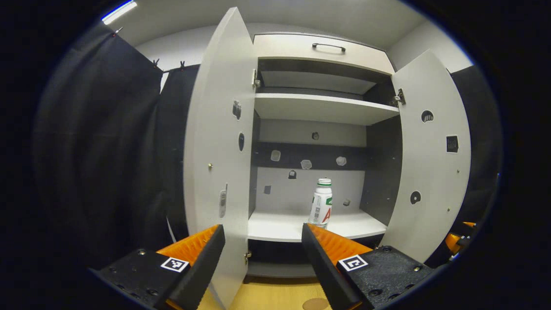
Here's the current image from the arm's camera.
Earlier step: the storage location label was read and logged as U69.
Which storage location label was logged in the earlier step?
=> The storage location label logged was U69.
Determine whether the point at (295,100) or the point at (364,249) is closer to the camera.
=> point at (364,249)
The cabinet @ (324,53) — depth in meters?
=> 0.390
Which is closer: the point at (246,231), the point at (150,210)?
=> point at (246,231)
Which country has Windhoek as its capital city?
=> Windhoek is the capital city of Namibia.
How far into the scene is the point at (187,241), counting from the camera in meters?
=> 0.097
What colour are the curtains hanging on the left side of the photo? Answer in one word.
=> Black
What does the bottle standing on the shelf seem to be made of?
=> The bottle seems to be made of plastic.
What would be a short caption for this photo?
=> Gripper facing an open cabinet with a bottle
